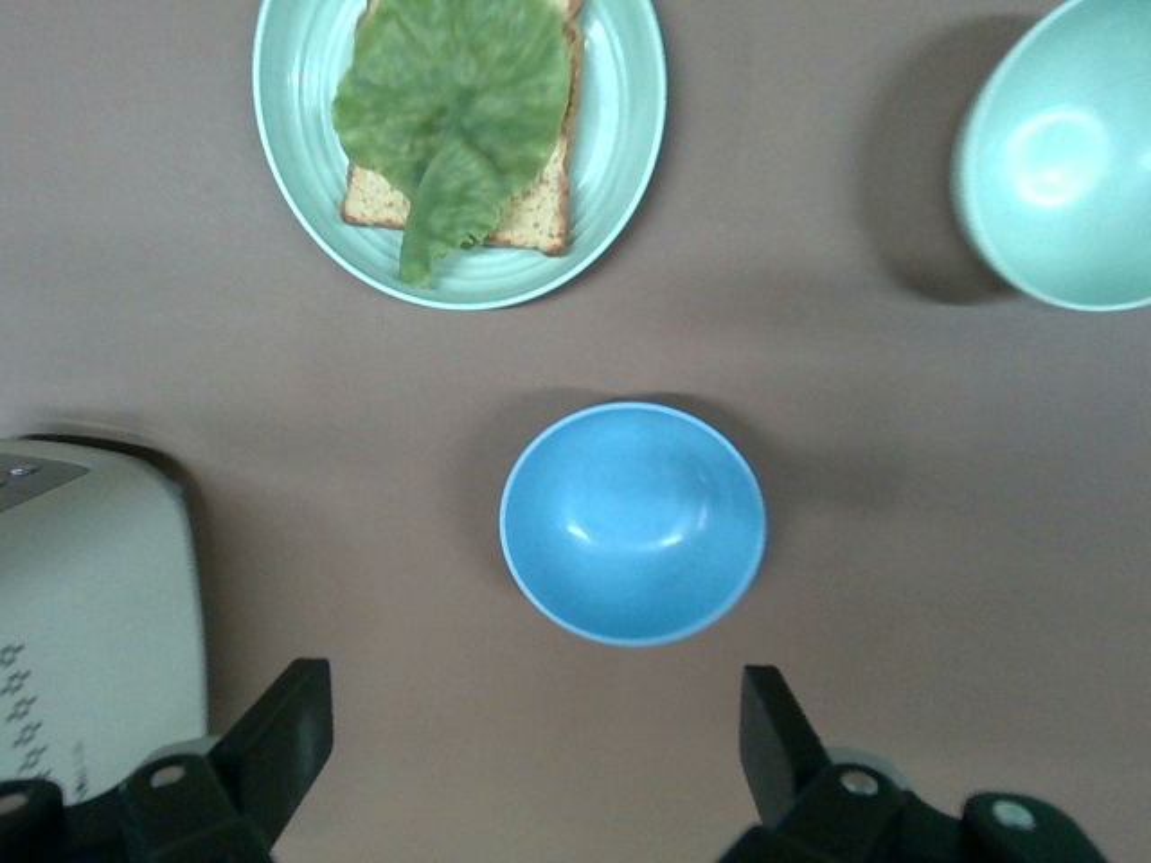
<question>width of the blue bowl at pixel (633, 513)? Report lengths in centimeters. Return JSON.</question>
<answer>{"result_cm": 13.4}</answer>
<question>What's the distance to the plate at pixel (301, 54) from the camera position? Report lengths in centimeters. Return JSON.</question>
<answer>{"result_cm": 34.2}</answer>
